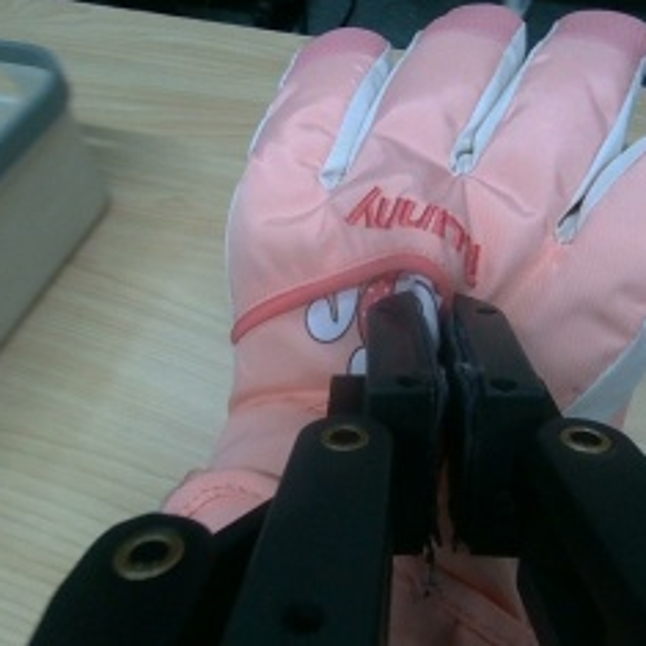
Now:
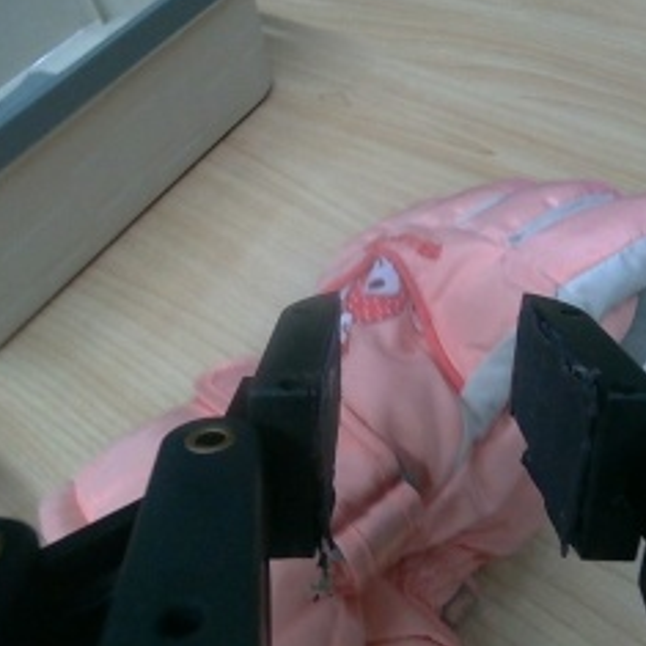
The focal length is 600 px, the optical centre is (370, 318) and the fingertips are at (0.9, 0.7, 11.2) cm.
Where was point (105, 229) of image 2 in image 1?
out of view
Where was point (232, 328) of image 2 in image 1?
[118, 454]
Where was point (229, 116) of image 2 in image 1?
[71, 238]
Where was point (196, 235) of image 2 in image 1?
[59, 365]
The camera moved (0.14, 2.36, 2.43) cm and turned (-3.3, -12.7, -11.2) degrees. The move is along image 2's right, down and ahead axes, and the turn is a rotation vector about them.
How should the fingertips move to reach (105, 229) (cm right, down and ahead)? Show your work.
Match in image 1: out of view, so can't triangulate
Depth by eye ≈ 29.9 cm
Right of the camera = (x - centre x) × depth / focal length = (105 - 370) × 29.9 / 600 = -13.2 cm
Down from the camera = (y - centre y) × depth / focal length = (229 - 318) × 29.9 / 600 = -4.4 cm
From the fingertips = (right, down, depth) - fingertips = (-13.2, -4.4, 29.9) - (0.9, 0.7, 11.2) = (-14.1, -5.1, 18.7) cm
Between the fingers? no
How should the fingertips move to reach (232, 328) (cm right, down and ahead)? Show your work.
Match in image 1: (118, 454)
Lens distortion: small
Without the rotation = (118, 454) rotated by (3.3, 12.7, 11.2) degrees = (248, 375)
Shift in y = 375 - 328 = 47 px
Pixels from centre = 375 - 318 = 57 px
Depth = (focal length × move down - pixels from centre × move ahead) / shift = (600 × 2.36 - 57 × 2.43) / 47 = (1416 - 138.51) / 47 = 1277.49 / 47 = 27.2 cm
Right of the camera = (x - centre x) × depth / focal length = (232 - 370) × 27.2 / 600 = -6.3 cm
Down from the camera = (y - centre y) × depth / focal length = (328 - 318) × 27.2 / 600 = 0.5 cm
From the fingertips = (right, down, depth) - fingertips = (-6.3, 0.5, 27.2) - (0.9, 0.7, 11.2) = (-7.2, -0.2, 16.0) cm
Between the fingers? no
